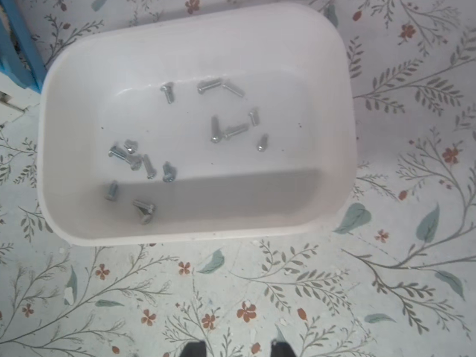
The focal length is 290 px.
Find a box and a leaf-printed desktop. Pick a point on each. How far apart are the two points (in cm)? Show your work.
Box: at (69, 132), depth ≈ 26.1 cm
Leaf-printed desktop: at (451, 301), depth ≈ 23.4 cm
Offset in the image plane ≈ 35.4 cm
Depth offset = 26.1 − 23.4 = 2.7 cm
Straight-line distance = √(offset in the image plane² + depth offset²) = √(35.4² + 2.7²) = 35.5 cm
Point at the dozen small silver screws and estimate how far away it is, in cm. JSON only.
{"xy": [215, 130], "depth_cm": 27.5}
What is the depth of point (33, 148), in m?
0.31
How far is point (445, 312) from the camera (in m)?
0.23
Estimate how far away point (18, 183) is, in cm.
31.0
